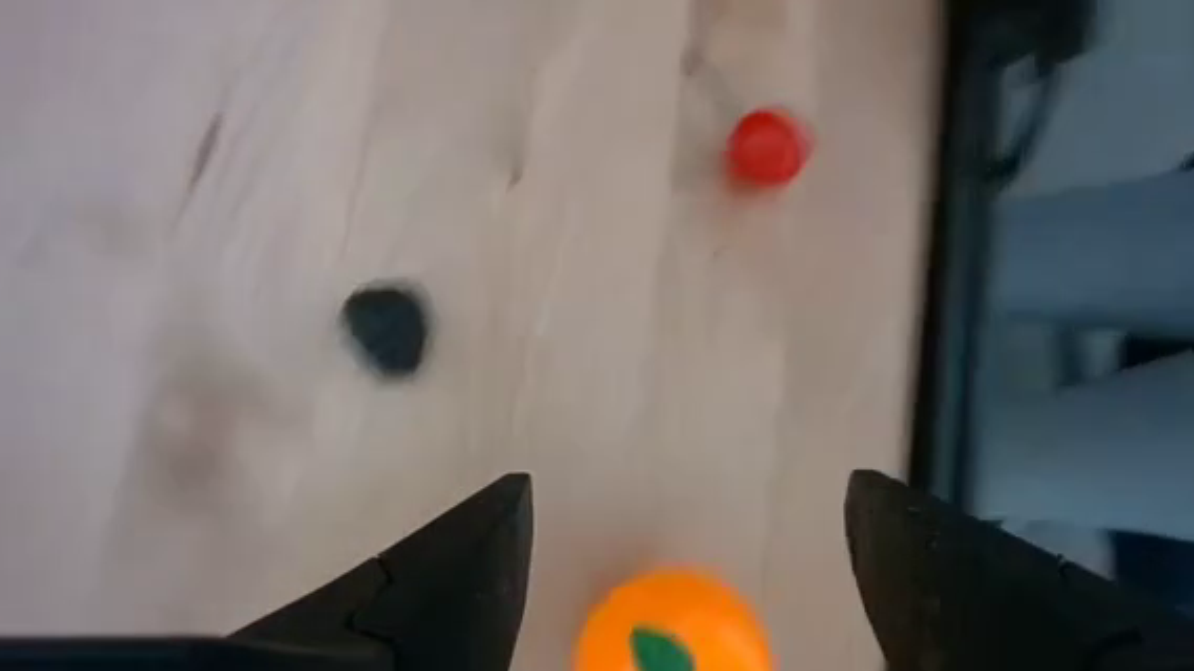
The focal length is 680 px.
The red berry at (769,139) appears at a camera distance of 21 cm.
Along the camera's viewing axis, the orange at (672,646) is 15 cm out.
